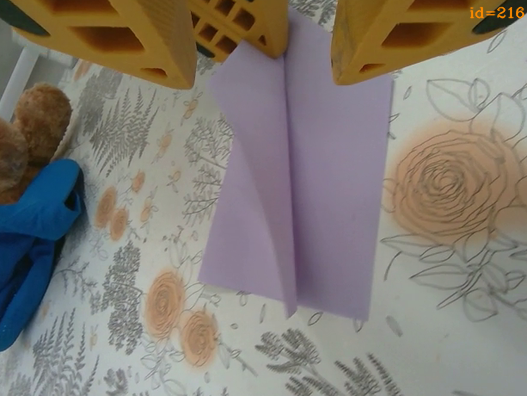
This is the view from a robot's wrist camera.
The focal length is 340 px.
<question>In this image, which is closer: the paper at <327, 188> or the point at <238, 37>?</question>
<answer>The paper at <327, 188>.</answer>
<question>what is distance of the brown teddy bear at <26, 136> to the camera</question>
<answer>Around 42.6 cm.</answer>
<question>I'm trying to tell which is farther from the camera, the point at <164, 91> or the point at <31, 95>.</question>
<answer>The point at <31, 95>.</answer>
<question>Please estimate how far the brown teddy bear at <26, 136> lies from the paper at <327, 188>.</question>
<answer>Around 43.1 cm.</answer>
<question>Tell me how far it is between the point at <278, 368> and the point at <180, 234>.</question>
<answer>Around 11.1 cm.</answer>
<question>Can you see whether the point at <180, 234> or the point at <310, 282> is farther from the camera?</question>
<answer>The point at <180, 234>.</answer>
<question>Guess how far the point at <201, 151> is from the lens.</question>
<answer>Around 23.3 cm.</answer>
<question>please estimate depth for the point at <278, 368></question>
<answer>Around 14.3 cm.</answer>
